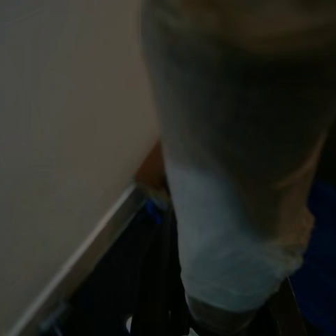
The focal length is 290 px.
<question>What distance is the spot at pixel [125, 235] from the camera at?</question>
<answer>77.1 centimetres.</answer>
<question>How far into the scene is the spot at pixel [252, 318], counting from the camera?</question>
<answer>6.6 centimetres.</answer>
<question>Is the spot at pixel [330, 12] at a shallower depth than the spot at pixel [193, 307]?</question>
<answer>Yes.</answer>
<question>What is the distance between the camera and the spot at pixel [232, 314]?</question>
<answer>6.1 centimetres.</answer>
<question>Find the depth of the spot at pixel [195, 194].</question>
<answer>5.4 centimetres.</answer>
<question>Can you tell if the spot at pixel [230, 113] is more than 10 centimetres away from the camera?</question>
<answer>No.</answer>
